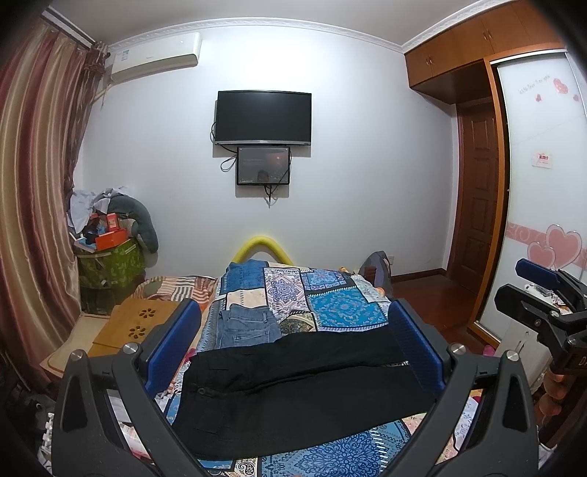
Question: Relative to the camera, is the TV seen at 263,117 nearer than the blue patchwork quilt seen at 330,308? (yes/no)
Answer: No.

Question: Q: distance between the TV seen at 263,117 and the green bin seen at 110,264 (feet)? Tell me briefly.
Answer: I get 5.1 ft.

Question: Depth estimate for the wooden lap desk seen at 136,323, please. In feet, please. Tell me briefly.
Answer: Close to 2.2 ft.

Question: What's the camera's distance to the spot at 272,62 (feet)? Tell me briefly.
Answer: It's 4.8 ft away.

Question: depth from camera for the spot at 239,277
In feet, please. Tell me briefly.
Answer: The spot at 239,277 sits about 3.3 ft away.

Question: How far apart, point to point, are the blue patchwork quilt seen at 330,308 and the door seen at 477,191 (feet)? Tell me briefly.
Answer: Best guess: 7.0 ft.

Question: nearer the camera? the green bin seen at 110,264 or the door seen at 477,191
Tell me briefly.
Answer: Closer: the green bin

